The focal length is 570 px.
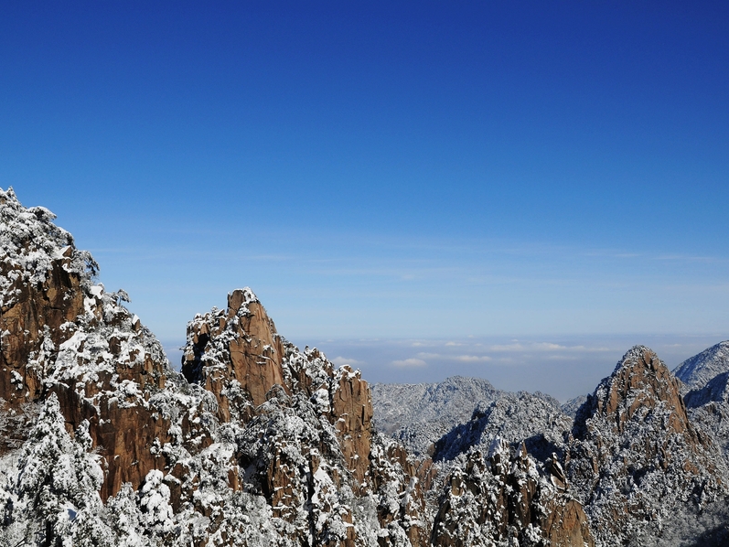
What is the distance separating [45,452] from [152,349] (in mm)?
28883

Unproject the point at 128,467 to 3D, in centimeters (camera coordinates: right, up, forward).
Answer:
(-2345, -1927, 5616)

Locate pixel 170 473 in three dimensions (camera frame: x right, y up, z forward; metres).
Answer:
(-19.75, -20.29, 57.63)

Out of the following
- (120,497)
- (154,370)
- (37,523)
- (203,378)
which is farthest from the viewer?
(203,378)

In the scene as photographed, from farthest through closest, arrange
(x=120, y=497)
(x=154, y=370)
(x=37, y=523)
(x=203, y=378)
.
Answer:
(x=203, y=378) → (x=154, y=370) → (x=120, y=497) → (x=37, y=523)

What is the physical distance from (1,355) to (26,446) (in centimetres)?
2291

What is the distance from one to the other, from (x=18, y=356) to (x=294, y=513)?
115ft

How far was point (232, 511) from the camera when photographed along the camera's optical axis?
60269 millimetres

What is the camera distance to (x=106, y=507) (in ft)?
163

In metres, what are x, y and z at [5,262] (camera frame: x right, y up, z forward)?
(-34.42, 1.09, 54.02)

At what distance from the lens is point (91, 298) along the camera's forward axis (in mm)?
59352

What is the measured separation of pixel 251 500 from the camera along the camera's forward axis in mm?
66071

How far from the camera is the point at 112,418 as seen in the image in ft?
181

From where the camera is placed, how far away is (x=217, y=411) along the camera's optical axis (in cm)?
7306

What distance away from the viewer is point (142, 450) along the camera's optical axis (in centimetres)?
5685

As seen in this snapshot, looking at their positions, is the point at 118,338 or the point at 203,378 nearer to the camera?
the point at 118,338

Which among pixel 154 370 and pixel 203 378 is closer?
pixel 154 370

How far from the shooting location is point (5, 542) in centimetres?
3030

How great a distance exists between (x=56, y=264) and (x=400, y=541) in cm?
5583

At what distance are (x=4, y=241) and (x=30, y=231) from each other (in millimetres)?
2698

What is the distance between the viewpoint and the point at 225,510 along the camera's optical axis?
59.7m

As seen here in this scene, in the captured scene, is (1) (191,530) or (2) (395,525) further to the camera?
(2) (395,525)

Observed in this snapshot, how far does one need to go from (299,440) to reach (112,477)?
23187 millimetres
